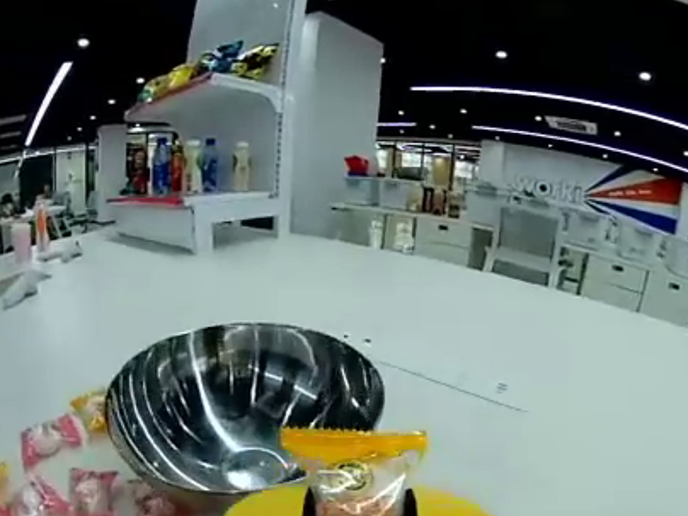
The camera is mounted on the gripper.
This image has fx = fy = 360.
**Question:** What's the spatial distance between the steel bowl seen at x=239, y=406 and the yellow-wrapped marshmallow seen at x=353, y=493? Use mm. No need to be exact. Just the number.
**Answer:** 214

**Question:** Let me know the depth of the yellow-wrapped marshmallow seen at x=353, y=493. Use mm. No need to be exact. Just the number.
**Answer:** 85

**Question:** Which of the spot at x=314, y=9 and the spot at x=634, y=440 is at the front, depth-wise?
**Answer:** spot at x=634, y=440

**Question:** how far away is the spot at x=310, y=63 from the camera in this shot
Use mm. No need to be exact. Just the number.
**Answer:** 2716

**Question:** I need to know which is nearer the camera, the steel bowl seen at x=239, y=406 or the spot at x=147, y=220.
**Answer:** steel bowl seen at x=239, y=406

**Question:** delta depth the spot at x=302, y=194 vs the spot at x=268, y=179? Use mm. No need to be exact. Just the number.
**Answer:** 1630

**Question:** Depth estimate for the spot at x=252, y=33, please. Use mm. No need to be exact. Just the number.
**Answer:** 1182

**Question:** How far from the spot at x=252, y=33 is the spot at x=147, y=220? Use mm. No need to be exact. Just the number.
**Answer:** 814

